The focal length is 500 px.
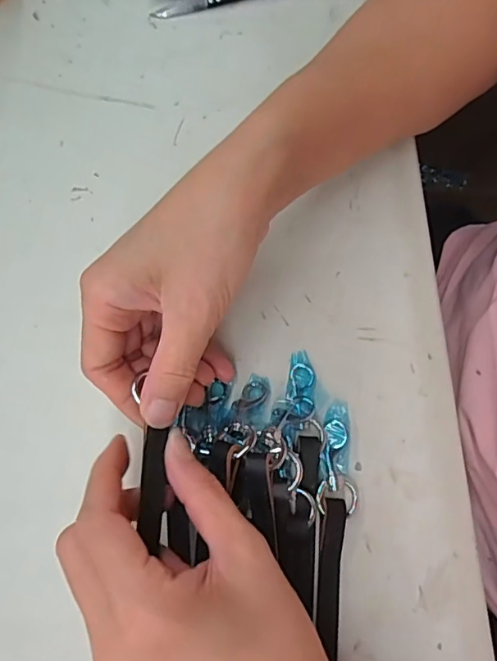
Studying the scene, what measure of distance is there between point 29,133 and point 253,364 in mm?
207

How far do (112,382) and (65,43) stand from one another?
246mm

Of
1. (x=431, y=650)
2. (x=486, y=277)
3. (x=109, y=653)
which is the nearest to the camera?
(x=109, y=653)

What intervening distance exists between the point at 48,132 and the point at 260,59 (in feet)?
0.48

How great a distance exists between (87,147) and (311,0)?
18.4 cm

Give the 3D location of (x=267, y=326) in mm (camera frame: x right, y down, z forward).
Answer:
(11, -2, 293)

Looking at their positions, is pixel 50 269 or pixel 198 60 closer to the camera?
pixel 50 269

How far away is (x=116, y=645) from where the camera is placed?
0.18 metres

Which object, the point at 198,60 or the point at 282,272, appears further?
the point at 198,60

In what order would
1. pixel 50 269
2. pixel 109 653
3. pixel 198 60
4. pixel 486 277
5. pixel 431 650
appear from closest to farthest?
pixel 109 653, pixel 431 650, pixel 50 269, pixel 198 60, pixel 486 277

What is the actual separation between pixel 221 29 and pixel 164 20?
0.129ft

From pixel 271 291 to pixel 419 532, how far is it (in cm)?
15.4

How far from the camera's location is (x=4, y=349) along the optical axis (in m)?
0.29

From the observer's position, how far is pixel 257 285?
29.7 cm

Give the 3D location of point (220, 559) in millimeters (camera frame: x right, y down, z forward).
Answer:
(-12, 93, 207)

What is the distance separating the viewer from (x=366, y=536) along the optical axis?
0.27 meters

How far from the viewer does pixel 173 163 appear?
1.041 feet

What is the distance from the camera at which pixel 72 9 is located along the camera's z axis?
0.34 meters

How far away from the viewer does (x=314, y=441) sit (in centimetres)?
27.4

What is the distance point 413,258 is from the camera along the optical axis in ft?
0.99

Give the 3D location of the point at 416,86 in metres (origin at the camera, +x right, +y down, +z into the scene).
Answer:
(0.090, -0.131, 0.268)

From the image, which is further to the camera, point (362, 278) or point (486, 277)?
point (486, 277)

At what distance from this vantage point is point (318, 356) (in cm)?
29.1
